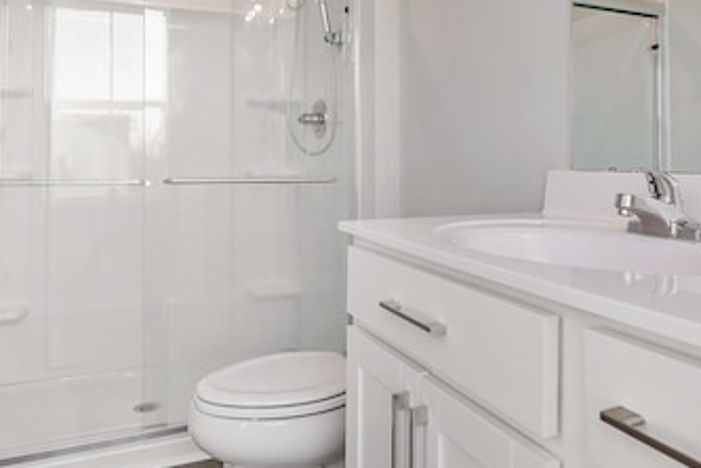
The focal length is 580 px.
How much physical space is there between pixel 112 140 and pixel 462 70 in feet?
4.62

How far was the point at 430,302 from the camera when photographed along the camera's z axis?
86cm

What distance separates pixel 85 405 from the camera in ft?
7.20

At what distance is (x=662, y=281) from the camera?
59cm

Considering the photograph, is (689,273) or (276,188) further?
(276,188)

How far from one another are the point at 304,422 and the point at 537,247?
2.38 feet

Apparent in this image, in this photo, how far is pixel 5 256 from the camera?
87.9 inches

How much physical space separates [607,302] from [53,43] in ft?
7.67

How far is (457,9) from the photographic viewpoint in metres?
1.68

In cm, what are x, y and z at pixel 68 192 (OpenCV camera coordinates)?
(-110, -17, 229)

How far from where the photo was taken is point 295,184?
236 cm

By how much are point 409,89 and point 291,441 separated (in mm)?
1211

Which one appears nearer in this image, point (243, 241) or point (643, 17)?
point (643, 17)

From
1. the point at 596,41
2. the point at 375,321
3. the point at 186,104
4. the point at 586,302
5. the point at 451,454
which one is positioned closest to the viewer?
the point at 586,302

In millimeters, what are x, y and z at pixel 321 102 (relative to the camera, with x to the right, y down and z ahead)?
(-117, -542, 2294)

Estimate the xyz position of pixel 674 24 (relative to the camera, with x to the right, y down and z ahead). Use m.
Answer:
(0.64, -0.42, 1.08)

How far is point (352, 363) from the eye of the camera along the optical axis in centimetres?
116

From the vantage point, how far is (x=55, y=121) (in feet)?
7.32

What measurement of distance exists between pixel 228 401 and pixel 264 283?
90 centimetres

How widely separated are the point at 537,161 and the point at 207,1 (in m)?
1.50

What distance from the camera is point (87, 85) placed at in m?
2.25

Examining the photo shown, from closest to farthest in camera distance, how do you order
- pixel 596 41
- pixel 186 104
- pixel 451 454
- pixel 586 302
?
pixel 586 302 < pixel 451 454 < pixel 596 41 < pixel 186 104

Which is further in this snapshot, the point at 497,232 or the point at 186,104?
the point at 186,104
